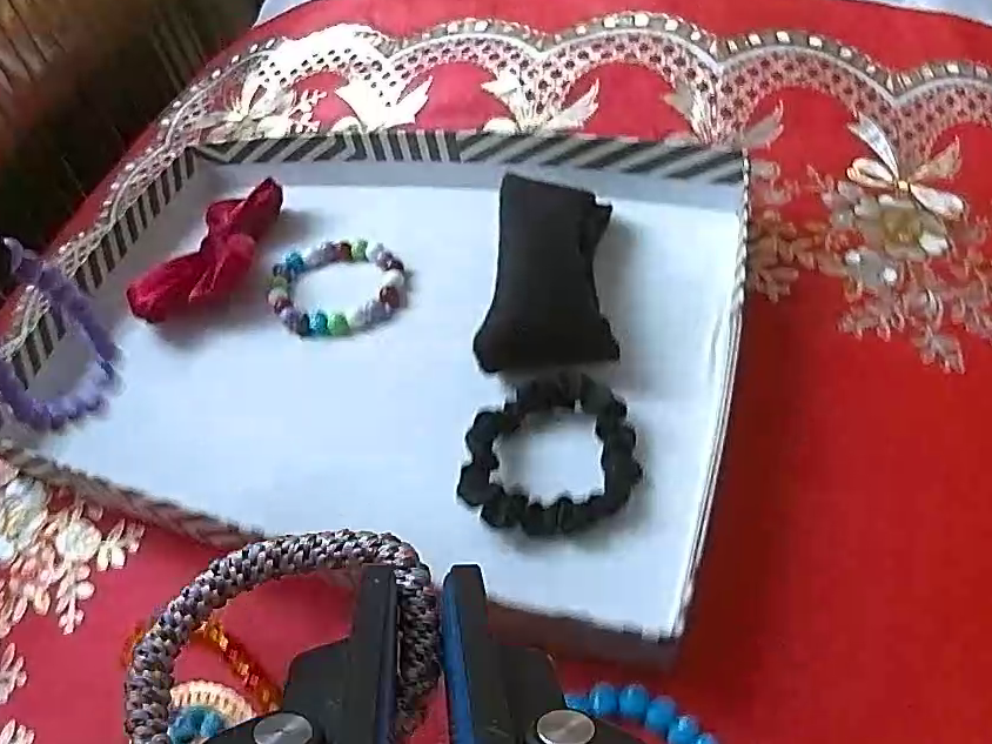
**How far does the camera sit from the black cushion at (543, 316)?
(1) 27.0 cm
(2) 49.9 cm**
(1) 27.0 cm

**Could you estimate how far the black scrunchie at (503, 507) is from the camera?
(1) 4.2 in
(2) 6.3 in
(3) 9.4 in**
(3) 9.4 in

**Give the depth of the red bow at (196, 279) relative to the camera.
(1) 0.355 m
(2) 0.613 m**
(1) 0.355 m

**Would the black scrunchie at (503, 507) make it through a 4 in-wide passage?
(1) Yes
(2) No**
(1) Yes

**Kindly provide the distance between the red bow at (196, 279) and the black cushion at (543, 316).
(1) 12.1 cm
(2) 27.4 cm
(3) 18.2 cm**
(3) 18.2 cm

